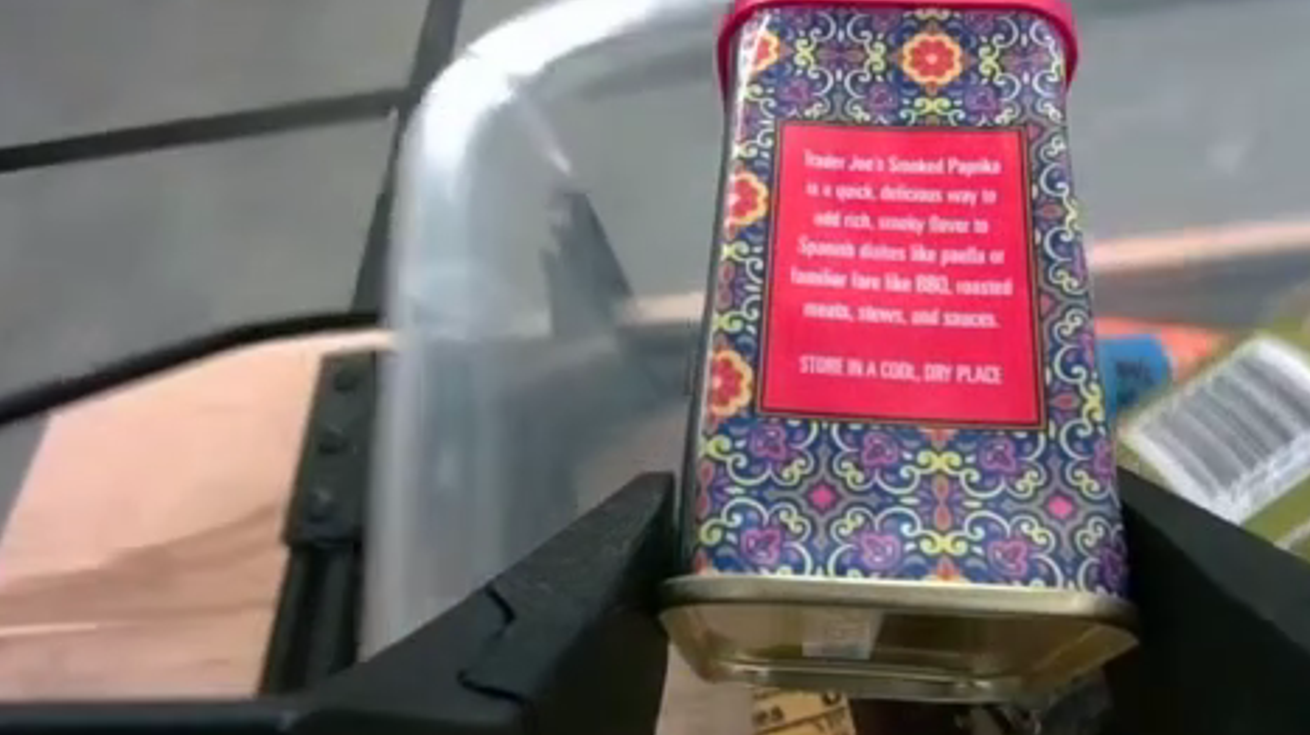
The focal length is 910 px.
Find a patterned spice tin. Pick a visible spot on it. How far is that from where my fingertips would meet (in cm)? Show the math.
Where the fingertips would meet: pixel (872, 507), depth ≈ 11.0 cm
Patterned spice tin: pixel (907, 568), depth ≈ 8.3 cm
Ahead = object depth - fingertip depth = 8.3 - 11.0 = -2.7 cm
Right of the fingertips ≈ 0.1 cm
Down from the fingertips ≈ 0.1 cm
Distance = sqrt(ahead^2 + right^2 + down^2) = sqrt((-2.7)^2 + 0.1^2 + 0.1^2) = 2.7 cm
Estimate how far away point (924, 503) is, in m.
0.086
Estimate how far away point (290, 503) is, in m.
0.268
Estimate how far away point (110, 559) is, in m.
0.282
